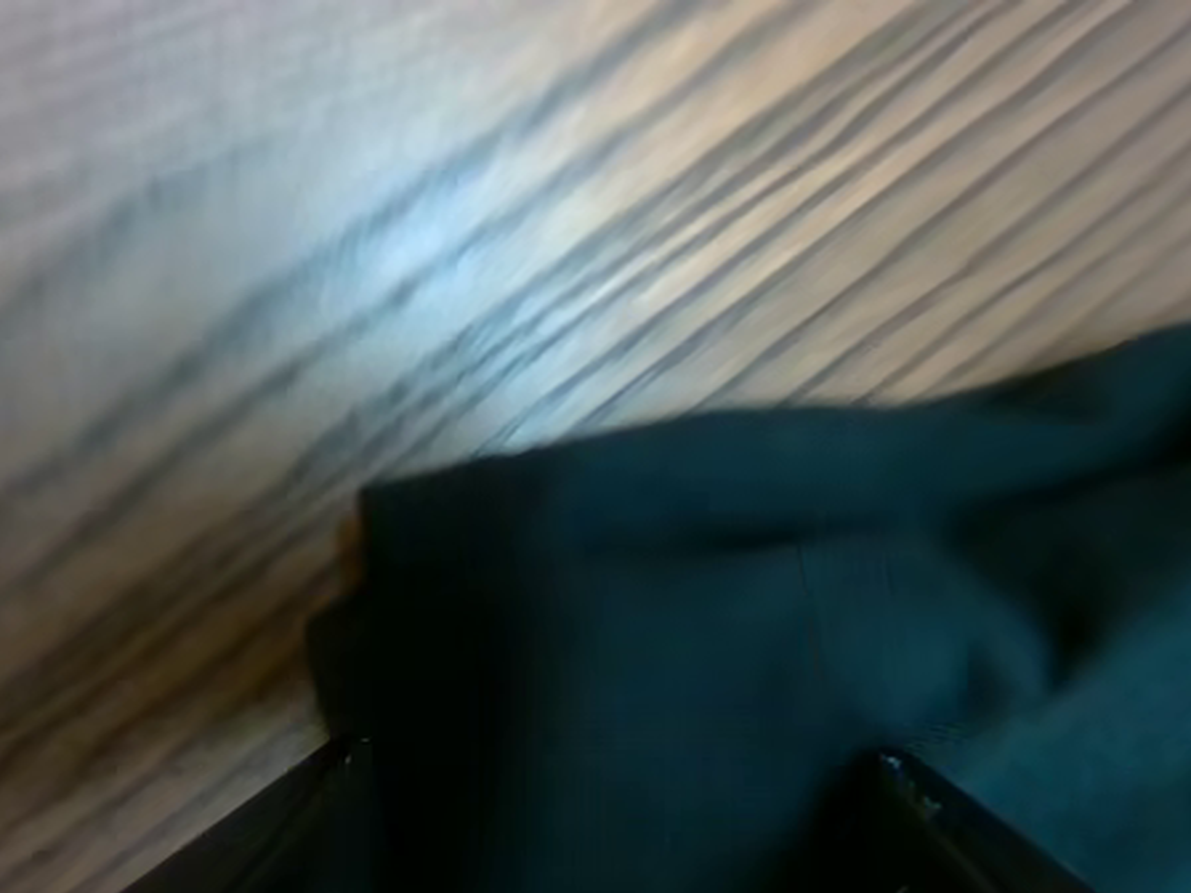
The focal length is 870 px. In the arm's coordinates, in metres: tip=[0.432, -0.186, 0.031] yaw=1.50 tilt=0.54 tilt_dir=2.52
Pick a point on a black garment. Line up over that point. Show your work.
Black garment: at (1096, 580)
Going straight down, the gripper lands at: (549, 700)
Error right in the picture ≈ 0.084 m
Error up in the picture ≈ 0.018 m
Picture right, in the arm's axes = (cos(yaw), sin(yaw)) = (cos(1.50), sin(1.50)) = (0.071, 0.997)
Picture up, in the arm's axes = (-sin(yaw), cos(yaw)) = (-0.997, 0.071)
Move = error right × picture right + error up × picture up = 0.084 × (0.071, 0.997) + 0.018 × (-0.997, 0.071) = (-0.012, 0.085) m
Target = tip + move = (0.432, -0.186) + (-0.012, 0.085) = (0.420, -0.101) m
Length of the move = √((-0.012)² + 0.085²) = 0.086 m
Lined up to begin with (within 0.02 m)? 0.086 ≥ 0.02, so no
